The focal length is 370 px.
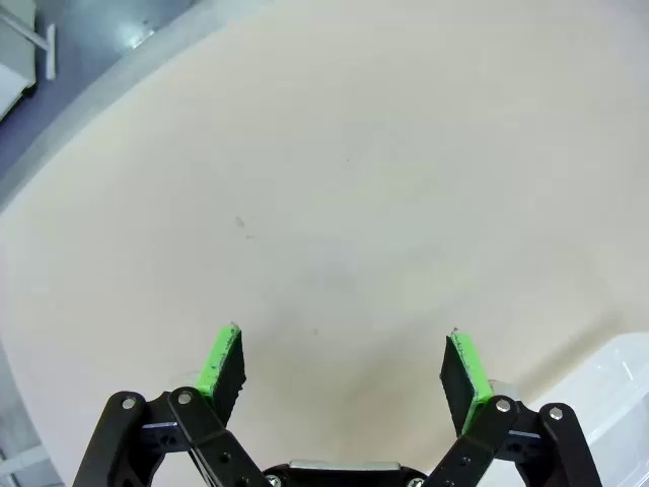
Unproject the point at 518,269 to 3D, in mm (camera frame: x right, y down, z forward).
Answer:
(131, 14, 224)

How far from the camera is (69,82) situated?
4.237ft

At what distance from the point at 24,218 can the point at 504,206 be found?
442 mm

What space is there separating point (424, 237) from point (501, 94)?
0.127 meters

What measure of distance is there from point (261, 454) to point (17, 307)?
29.3 centimetres

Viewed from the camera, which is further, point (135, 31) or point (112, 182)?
point (135, 31)

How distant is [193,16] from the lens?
1.211 m

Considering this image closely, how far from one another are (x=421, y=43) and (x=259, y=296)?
0.747 ft

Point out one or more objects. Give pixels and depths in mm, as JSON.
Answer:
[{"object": "basket", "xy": [608, 391], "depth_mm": 202}]

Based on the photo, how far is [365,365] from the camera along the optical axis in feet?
0.766

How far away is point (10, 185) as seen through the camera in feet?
4.360

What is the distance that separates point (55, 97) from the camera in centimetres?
130.2

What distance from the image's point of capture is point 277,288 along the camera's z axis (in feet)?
0.810

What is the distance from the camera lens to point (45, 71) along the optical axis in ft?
4.351

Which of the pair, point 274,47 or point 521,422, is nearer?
point 521,422

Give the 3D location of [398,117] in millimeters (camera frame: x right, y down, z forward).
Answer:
(52, -93, 246)

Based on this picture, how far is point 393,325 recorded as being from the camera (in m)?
0.233
